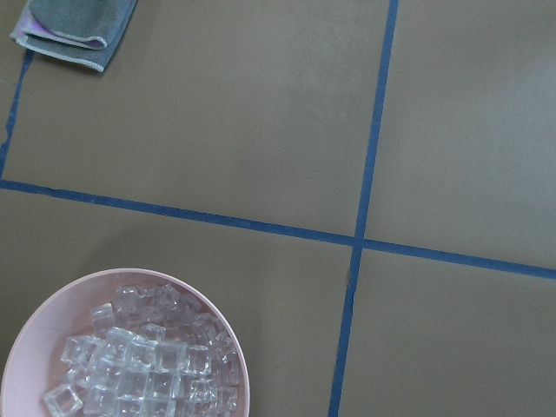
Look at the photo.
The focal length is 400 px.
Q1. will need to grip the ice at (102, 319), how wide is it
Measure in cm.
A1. 2.1cm.

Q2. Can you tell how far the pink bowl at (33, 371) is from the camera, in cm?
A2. 35.0cm.

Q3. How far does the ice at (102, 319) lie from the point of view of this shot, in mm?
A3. 378mm.

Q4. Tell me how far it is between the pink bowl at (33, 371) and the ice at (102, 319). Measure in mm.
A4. 68mm.

